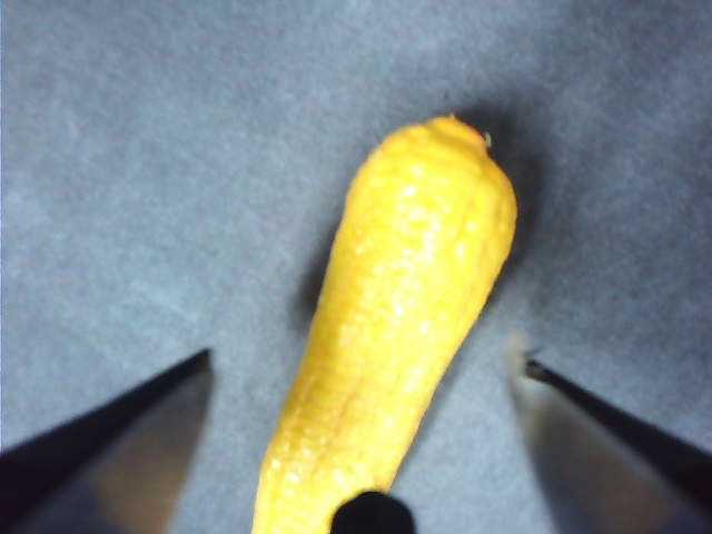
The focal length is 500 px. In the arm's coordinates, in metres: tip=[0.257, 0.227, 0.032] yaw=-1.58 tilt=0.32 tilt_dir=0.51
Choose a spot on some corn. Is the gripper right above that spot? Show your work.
Corn: pixel (389, 335)
Spot straight below the gripper: (364, 362)
Gap right in the image: about 0.008 m
Gap up in the image: about 0.012 m
Image right, in the arm's axes = (cos(yaw), sin(yaw)) = (cos(-1.58), sin(-1.58)) = (-0.009, -1.000)
Image up, in the arm's axes = (-sin(yaw), cos(yaw)) = (1.000, -0.009)
Move = gap right * image right + gap up * image up = 0.008 * (-0.009, -1.000) + 0.012 * (1.000, -0.009) = (0.012, -0.008) m
Goal = tip + move = (0.257, 0.227) + (0.012, -0.008) = (0.269, 0.219) m
Distance to move = sqrt(0.012^2 + (-0.008)^2) = 0.014 m
Lined up (within 0.02 m)? 0.014 < 0.02, so yes
